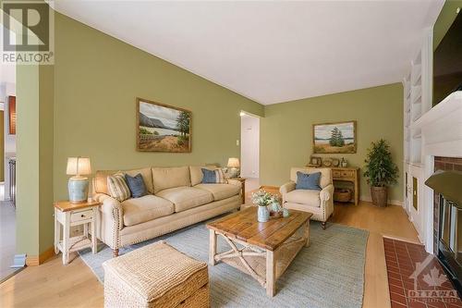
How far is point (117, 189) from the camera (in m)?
2.47
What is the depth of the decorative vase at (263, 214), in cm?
212.1
